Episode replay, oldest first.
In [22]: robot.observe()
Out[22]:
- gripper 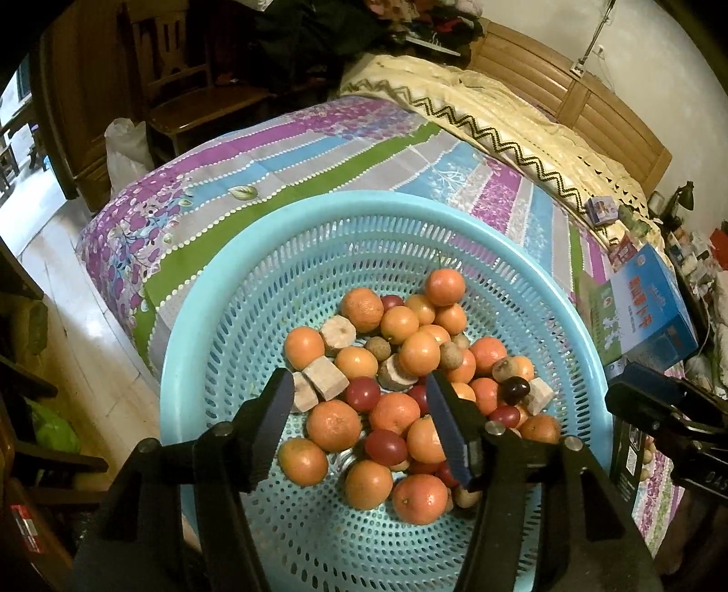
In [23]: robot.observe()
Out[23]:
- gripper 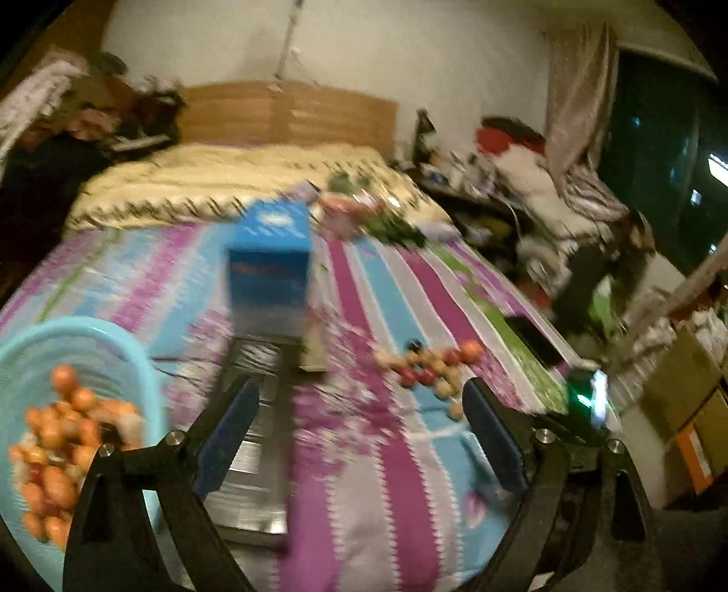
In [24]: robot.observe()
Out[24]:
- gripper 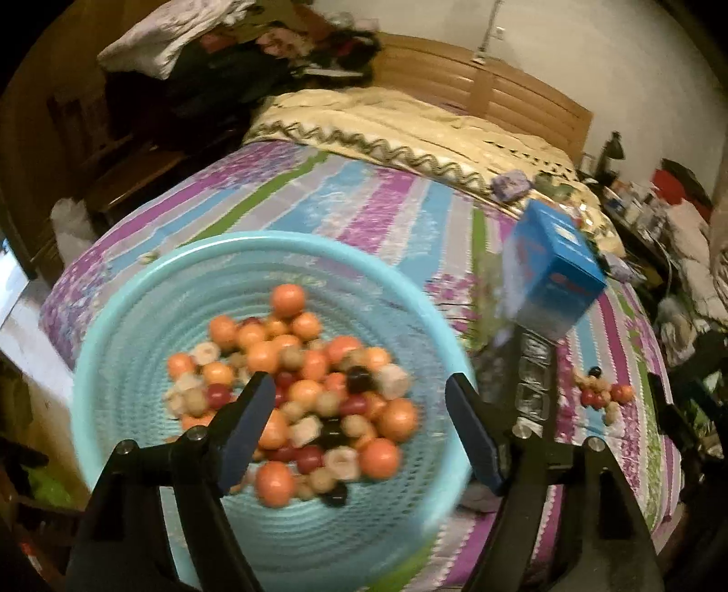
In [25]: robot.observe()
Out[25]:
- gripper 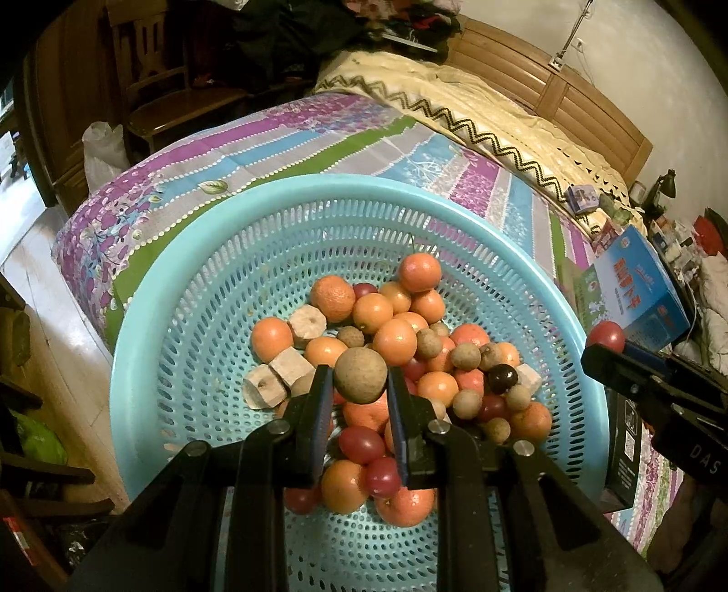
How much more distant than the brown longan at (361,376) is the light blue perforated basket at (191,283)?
3.0 cm
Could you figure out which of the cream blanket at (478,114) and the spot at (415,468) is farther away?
The cream blanket at (478,114)
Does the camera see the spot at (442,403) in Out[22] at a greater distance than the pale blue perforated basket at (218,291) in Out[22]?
No
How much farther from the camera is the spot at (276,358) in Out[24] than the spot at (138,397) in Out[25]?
18.4 cm
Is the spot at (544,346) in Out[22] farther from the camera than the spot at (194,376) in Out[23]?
No
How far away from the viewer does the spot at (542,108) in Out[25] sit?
110.0 cm
